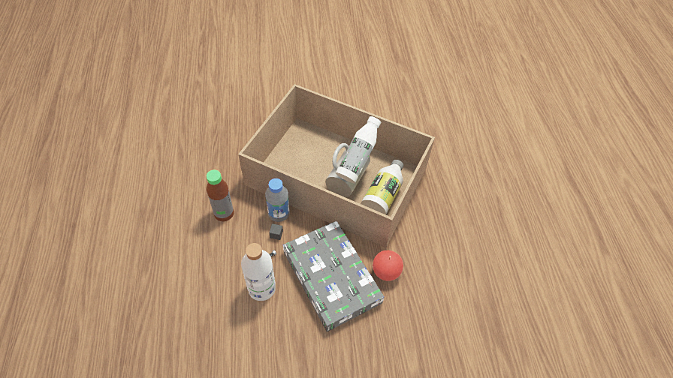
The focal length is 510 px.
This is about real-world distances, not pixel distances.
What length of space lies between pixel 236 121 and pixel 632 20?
133.9cm

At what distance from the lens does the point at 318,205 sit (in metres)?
1.163

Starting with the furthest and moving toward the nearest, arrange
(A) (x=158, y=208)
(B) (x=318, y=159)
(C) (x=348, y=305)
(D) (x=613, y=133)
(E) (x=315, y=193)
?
(D) (x=613, y=133)
(B) (x=318, y=159)
(A) (x=158, y=208)
(E) (x=315, y=193)
(C) (x=348, y=305)

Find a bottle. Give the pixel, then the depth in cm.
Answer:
[384,187], 118.0 cm

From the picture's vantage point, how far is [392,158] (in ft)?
4.310

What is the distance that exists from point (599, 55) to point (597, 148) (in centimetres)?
39.7

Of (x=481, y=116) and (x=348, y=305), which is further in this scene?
(x=481, y=116)

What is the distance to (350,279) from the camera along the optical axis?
3.538ft

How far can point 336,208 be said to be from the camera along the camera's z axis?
1.137 meters

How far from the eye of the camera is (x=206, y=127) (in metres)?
1.359

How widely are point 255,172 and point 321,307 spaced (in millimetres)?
353

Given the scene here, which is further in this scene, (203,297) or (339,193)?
(339,193)

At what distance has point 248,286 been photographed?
3.434ft

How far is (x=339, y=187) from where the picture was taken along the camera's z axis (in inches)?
47.74

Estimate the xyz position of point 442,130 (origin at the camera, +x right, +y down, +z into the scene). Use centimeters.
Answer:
(28.5, -15.7, 137.9)

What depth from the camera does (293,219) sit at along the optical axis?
120.2 cm

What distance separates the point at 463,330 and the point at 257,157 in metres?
0.619

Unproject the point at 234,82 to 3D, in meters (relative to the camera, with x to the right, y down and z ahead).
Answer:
(-0.292, -0.305, 1.461)

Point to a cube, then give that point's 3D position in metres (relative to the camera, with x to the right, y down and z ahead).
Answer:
(276, 232), at (-0.137, 0.098, 1.152)
